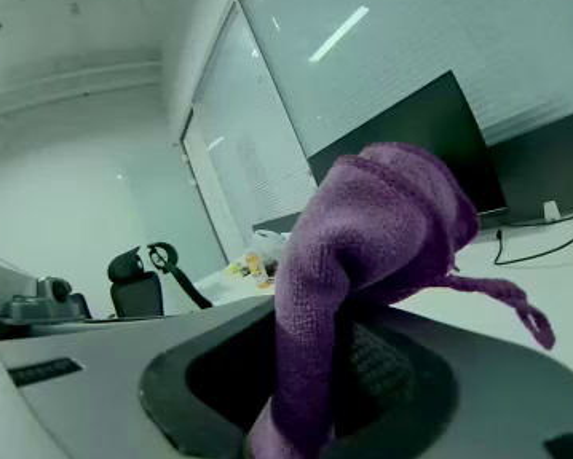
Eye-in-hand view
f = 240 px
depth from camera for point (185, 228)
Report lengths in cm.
301
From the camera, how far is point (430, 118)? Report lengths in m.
0.48
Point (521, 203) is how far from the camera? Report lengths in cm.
48
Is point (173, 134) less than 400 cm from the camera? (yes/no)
Yes
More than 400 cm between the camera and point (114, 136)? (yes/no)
No
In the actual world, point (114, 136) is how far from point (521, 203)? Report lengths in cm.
381
